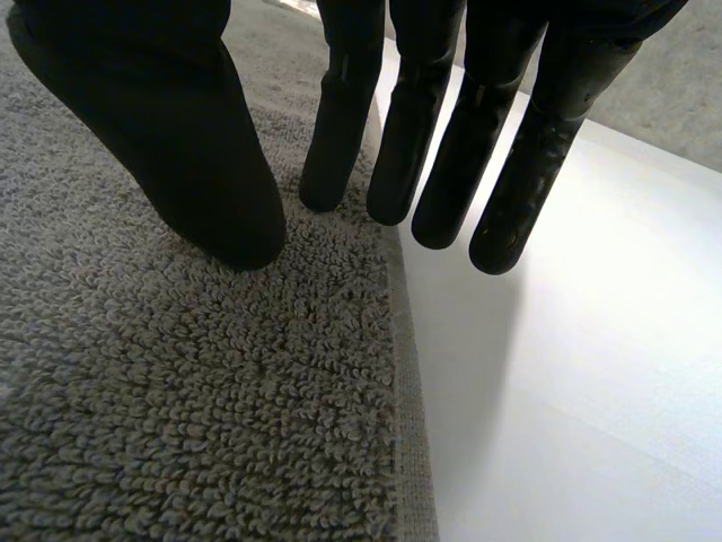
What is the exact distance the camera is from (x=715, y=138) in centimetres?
52.5

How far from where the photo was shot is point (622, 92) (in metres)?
0.535

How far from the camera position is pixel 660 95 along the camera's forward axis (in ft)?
1.716

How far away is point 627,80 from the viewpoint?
52.7 cm

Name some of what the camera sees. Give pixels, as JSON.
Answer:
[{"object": "towel", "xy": [204, 385]}]

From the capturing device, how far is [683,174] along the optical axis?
0.458 m

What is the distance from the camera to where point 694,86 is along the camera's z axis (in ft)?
1.669

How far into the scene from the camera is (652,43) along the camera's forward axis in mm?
503

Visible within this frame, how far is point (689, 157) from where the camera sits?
21.33 inches
